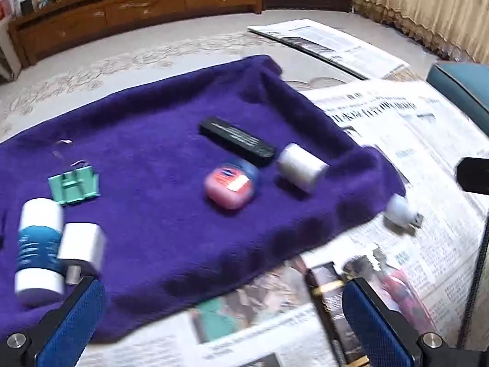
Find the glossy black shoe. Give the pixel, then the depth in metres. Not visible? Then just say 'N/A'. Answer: N/A
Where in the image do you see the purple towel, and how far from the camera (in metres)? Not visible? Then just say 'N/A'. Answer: column 155, row 165, 0.247 m
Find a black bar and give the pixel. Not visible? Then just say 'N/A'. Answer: column 236, row 136
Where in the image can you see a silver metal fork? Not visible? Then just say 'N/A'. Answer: N/A
